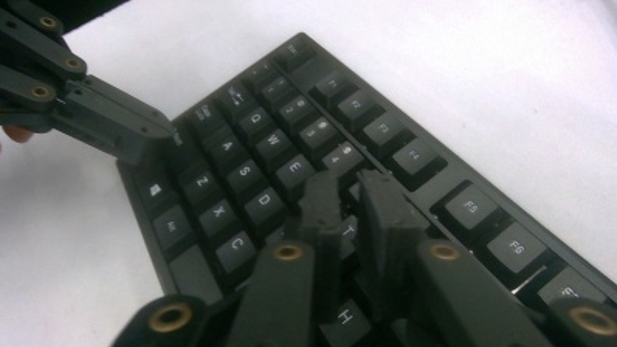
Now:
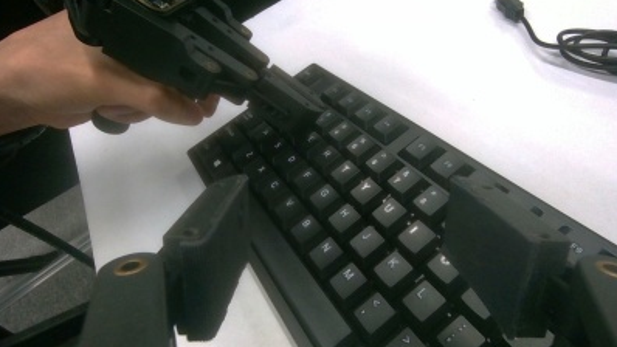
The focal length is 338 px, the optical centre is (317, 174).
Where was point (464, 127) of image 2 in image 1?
[522, 157]
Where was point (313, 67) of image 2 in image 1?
[301, 39]
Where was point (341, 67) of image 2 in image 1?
[341, 37]
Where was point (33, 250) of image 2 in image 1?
out of view
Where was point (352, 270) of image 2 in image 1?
out of view
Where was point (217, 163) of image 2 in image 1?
[156, 190]
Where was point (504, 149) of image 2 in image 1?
[587, 203]
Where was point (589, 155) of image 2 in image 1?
out of view
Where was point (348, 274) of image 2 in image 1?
out of view
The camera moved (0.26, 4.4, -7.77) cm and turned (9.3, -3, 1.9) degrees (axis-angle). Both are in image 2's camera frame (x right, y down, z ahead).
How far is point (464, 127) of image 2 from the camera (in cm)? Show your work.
Same point in image 1: (522, 157)
Lens distortion: small
Corrected for the turn = (522, 157) rotated by (-9.3, 3, -1.9) degrees = (548, 205)
Shift in x = 548 - 464 = 84 px
Pixels from centre = 548 - 317 = 231 px
Depth = (focal length * move right - pixels from centre * move ahead) / shift = (338 * 0.26 - 231 * (-7.77)) / 84 = (87.88 - (-1794.87)) / 84 = 1882.75 / 84 = 22.4 cm
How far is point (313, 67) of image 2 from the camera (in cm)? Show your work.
Same point in image 1: (301, 39)
Lens distortion: small
Corrected for the turn = (301, 39) rotated by (-9.3, 3, -1.9) degrees = (316, 100)
Shift in y = 100 - 67 = 33 px
Pixels from centre = 100 - 174 = -74 px
Depth = (focal length * move down - pixels from centre * move ahead) / shift = (338 * 4.4 - (-74) * (-7.77)) / 33 = (1487.2 - 574.98) / 33 = 912.22 / 33 = 27.6 cm
